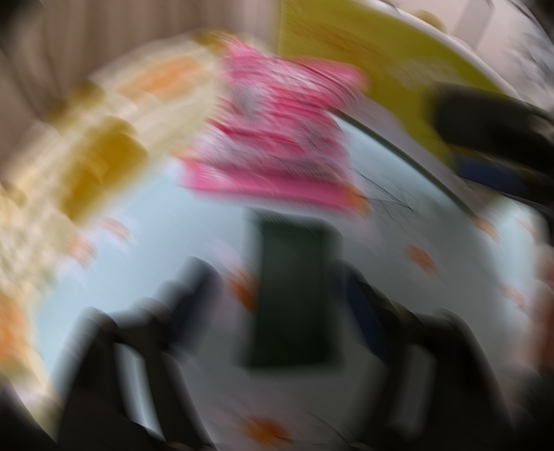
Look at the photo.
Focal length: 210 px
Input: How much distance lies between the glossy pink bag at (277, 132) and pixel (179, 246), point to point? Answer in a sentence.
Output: That's roughly 9.5 cm.
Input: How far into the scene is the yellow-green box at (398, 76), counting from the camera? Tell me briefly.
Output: 12.8 cm.
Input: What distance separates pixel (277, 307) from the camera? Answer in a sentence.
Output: It's roughly 11.4 cm from the lens.
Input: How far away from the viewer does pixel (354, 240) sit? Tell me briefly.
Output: About 14.1 cm from the camera.
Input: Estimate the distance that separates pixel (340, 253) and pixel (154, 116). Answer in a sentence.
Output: My estimate is 58.3 cm.
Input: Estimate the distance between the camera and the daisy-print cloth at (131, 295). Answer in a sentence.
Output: It's about 10.9 cm away.
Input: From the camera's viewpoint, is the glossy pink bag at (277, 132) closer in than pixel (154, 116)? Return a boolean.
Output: true
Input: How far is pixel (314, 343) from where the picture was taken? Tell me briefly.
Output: 10.6 cm, roughly.
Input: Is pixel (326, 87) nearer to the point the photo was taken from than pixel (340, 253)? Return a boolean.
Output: true
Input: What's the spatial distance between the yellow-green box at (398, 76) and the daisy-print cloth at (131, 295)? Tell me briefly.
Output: Best guess: 25.6 cm.
